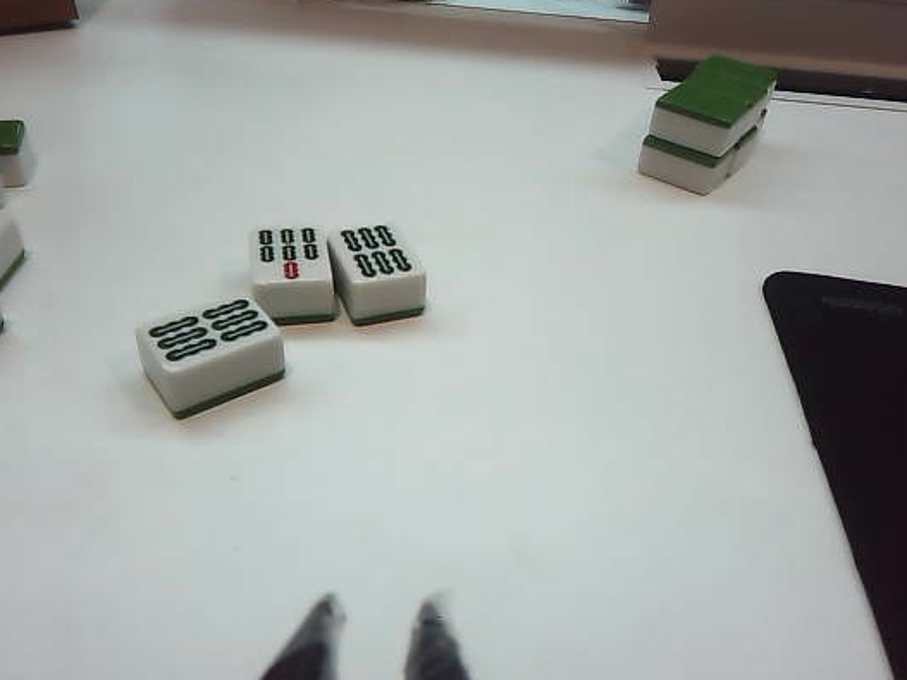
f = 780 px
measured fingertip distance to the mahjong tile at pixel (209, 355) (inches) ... 8
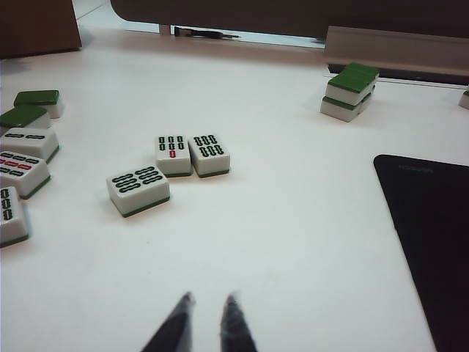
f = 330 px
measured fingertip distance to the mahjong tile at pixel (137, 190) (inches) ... 8
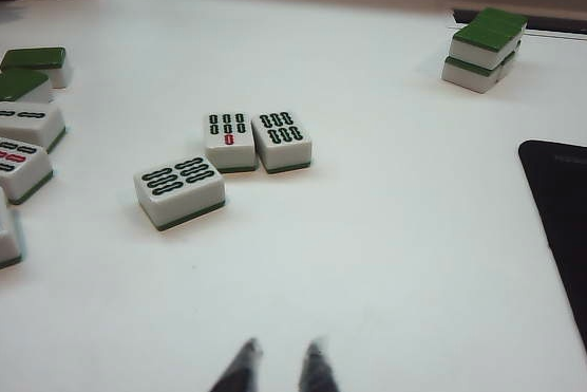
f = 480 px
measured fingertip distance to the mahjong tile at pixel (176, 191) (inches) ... 8
